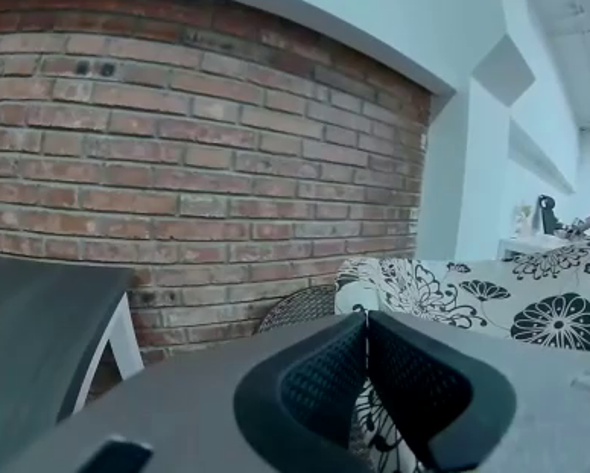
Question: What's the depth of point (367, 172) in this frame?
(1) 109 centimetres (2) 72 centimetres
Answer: (2)

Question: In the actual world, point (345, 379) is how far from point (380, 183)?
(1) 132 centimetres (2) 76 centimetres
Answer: (2)

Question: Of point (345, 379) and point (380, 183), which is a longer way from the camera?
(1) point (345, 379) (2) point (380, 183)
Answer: (2)

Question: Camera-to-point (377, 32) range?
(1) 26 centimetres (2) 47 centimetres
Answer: (2)

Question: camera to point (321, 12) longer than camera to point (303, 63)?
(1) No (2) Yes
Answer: (1)

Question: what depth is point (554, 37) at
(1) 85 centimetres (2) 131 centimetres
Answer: (1)

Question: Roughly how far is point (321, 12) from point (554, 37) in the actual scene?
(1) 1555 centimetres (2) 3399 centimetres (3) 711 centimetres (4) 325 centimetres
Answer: (4)

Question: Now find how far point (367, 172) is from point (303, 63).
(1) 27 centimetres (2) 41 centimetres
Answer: (2)

